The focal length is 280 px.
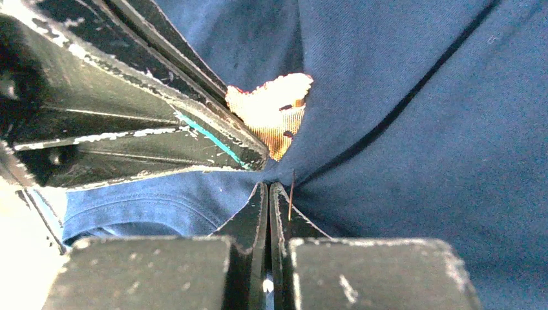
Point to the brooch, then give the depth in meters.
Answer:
(271, 113), 0.102 meters

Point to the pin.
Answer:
[291,190]

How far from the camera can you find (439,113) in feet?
0.404

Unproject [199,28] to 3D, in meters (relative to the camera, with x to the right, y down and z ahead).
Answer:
(-0.043, -0.076, 0.165)

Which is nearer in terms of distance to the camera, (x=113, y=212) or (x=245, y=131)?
(x=245, y=131)

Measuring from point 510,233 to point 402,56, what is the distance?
0.089 metres

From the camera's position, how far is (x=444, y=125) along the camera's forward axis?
12.3 centimetres

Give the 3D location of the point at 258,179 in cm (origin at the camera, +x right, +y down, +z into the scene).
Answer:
(-0.8, 1.3, 15.4)

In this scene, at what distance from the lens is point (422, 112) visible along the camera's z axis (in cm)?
12.5

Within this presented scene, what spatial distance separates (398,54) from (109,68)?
0.116 meters

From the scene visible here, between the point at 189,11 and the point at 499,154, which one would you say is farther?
the point at 189,11

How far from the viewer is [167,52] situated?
0.076 meters

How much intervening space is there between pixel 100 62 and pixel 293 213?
72mm

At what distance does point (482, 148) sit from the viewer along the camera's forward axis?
119 mm

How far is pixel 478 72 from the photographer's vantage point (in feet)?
0.389

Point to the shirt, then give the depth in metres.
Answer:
(420, 129), 0.126 metres

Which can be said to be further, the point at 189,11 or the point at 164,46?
the point at 189,11

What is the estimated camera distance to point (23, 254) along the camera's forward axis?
9.58 inches

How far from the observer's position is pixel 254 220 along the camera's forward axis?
0.092 metres
